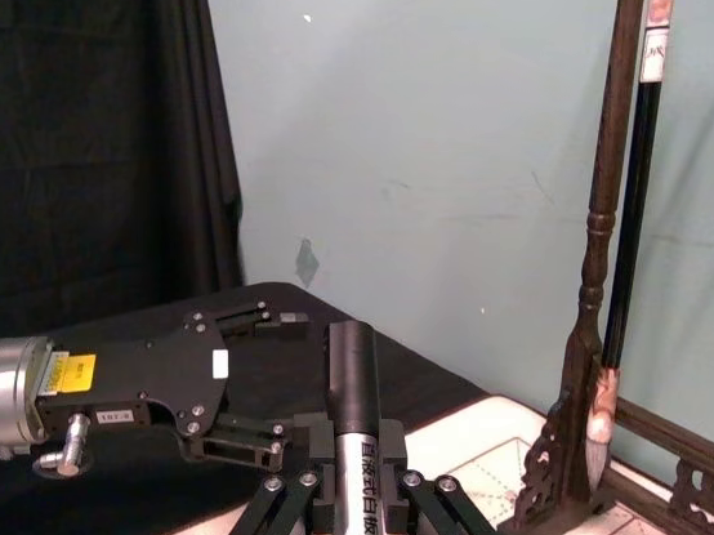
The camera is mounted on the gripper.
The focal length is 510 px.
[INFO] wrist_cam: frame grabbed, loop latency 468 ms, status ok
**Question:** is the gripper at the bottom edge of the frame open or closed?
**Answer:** closed on a marker

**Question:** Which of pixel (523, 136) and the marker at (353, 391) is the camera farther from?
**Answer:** Pixel (523, 136), by depth.

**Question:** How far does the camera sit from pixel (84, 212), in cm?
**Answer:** I'd say 75 cm.

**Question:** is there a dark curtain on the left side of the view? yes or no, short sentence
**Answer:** Yes, there's a dark curtain on the left.

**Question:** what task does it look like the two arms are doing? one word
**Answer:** handover

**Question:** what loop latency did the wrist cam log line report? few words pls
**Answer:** 468 ms

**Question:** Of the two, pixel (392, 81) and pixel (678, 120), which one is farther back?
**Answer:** I'd go with pixel (392, 81).

